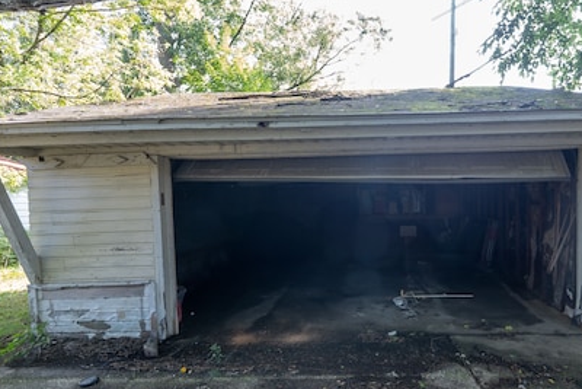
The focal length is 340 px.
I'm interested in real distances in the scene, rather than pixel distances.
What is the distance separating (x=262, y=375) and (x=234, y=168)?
243 centimetres

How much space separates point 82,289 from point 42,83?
586cm

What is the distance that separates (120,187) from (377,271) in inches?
199

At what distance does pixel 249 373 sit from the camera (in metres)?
3.31

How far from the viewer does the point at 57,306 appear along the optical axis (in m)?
4.43

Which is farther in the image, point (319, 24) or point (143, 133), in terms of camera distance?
point (319, 24)

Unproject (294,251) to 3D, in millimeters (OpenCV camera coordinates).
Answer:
(213, 1604, 9678)

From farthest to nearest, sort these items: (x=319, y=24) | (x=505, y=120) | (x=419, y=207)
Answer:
(x=319, y=24) → (x=419, y=207) → (x=505, y=120)

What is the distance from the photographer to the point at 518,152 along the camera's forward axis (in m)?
3.81

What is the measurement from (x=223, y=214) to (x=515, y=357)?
19.9 feet

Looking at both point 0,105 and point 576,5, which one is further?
point 0,105

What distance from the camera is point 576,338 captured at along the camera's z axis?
322 cm

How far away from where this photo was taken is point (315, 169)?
4.23 m

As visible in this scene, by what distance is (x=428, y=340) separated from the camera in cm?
359

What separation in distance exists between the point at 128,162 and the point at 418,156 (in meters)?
3.37

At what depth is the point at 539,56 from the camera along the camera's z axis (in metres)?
5.62

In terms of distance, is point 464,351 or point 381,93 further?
point 381,93

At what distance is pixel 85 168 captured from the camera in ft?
14.7

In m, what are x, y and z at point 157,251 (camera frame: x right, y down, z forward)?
(-1.43, 0.66, 4.26)

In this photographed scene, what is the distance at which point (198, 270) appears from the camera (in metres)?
6.84

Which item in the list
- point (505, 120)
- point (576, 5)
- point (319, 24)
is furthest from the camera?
point (319, 24)

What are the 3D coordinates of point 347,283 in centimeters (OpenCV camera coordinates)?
(113, 172, 645)

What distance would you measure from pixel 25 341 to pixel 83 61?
682cm
